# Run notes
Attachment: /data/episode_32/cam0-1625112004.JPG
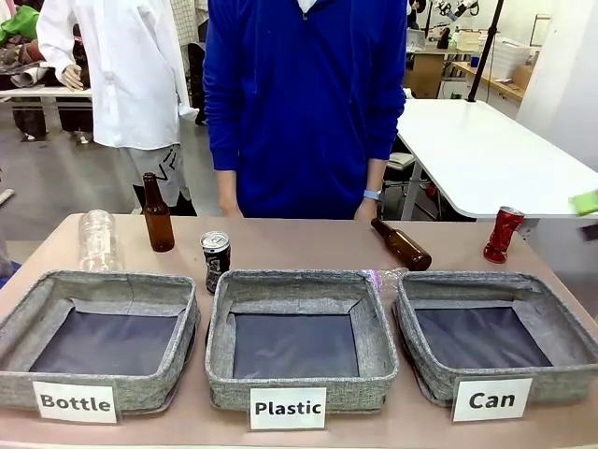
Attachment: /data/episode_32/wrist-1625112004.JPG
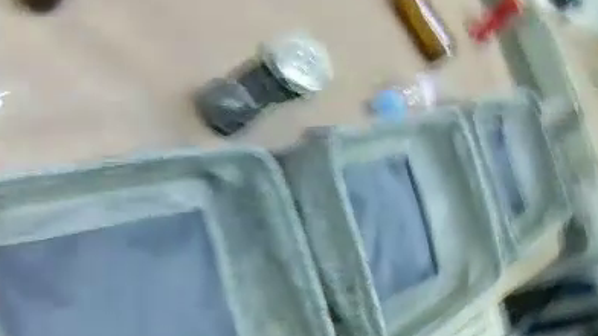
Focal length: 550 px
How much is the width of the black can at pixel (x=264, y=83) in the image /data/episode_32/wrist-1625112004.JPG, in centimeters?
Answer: Around 4.6cm across.
